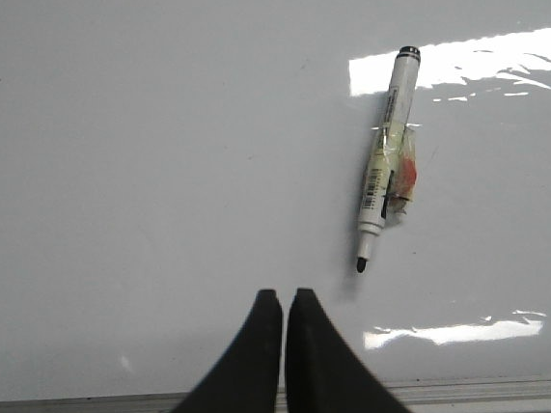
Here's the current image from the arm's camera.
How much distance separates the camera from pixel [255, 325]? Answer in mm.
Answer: About 94 mm.
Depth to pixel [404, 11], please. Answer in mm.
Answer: About 315 mm.
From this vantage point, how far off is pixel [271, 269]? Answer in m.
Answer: About 0.277 m.
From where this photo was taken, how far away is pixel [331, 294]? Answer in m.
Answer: About 0.271 m.
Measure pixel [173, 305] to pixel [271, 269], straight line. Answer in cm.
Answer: About 6.0 cm.
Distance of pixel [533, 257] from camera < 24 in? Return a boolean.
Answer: True
